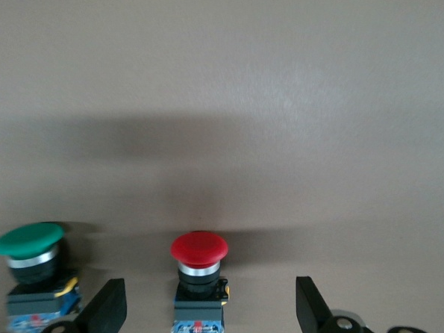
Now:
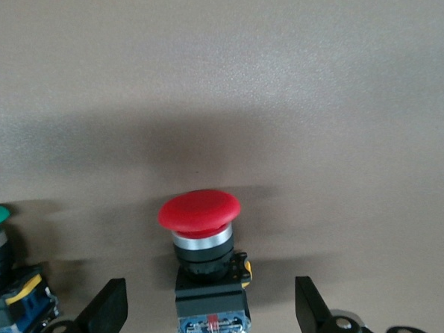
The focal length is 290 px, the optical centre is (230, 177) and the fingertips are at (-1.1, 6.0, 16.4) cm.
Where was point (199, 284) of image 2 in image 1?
[192, 299]
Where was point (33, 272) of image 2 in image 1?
[72, 275]
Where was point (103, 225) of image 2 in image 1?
[127, 246]
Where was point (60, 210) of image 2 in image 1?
[96, 231]
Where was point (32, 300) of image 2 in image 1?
[69, 295]
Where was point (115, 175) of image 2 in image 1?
[141, 213]
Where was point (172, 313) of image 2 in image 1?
[171, 317]
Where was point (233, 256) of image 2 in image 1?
[218, 281]
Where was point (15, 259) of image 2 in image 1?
[60, 263]
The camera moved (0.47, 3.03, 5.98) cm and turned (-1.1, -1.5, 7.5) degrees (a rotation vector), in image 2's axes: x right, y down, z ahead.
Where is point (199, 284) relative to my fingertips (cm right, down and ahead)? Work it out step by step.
Match in image 1: (192, 299)
Lens distortion: small
With the camera's turn undone = (192, 299) rotated by (1.1, 1.5, -7.5) degrees = (216, 296)
Disparity in x = 216 - 199 = 17 px
Pixels from centre = 216 - 230 = -14 px
Depth = (focal length · move right - pixels from centre · move ahead) / disparity = (290 · 0.47 - (-14) · 5.98) / 17 = (136.3 - (-83.72)) / 17 = 220.02 / 17 = 12.9 cm
Right of the camera = (x - centre x) · depth / focal length = (199 - 230) · 12.9 / 290 = -1.4 cm
Down from the camera = (y - centre y) · depth / focal length = (284 - 177) · 12.9 / 290 = 4.8 cm
Offset = (right, down, depth) - fingertips = (-1.4, 4.8, 12.9) - (-1.1, 6.0, 16.4) = (-0.3, -1.2, -3.5) cm
If I closed now, would that point be between the fingertips? maybe
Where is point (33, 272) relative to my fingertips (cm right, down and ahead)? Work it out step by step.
Match in image 1: (72, 275)
Lens distortion: small
With the camera's turn undone = (72, 275) rotated by (1.1, 1.5, -7.5) degrees = (96, 286)
Disparity in x = 96 - 33 = 63 px
Pixels from centre = 96 - 230 = -134 px
Depth = (focal length · move right - pixels from centre · move ahead) / disparity = (290 · 0.47 - (-134) · 5.98) / 63 = (136.3 - (-801.32)) / 63 = 937.62 / 63 = 14.9 cm
Right of the camera = (x - centre x) · depth / focal length = (33 - 230) · 14.9 / 290 = -10.1 cm
Down from the camera = (y - centre y) · depth / focal length = (272 - 177) · 14.9 / 290 = 4.9 cm
Offset = (right, down, depth) - fingertips = (-10.1, 4.9, 14.9) - (-1.1, 6.0, 16.4) = (-9.0, -1.1, -1.5) cm
If I closed now, would that point be between the fingertips? no
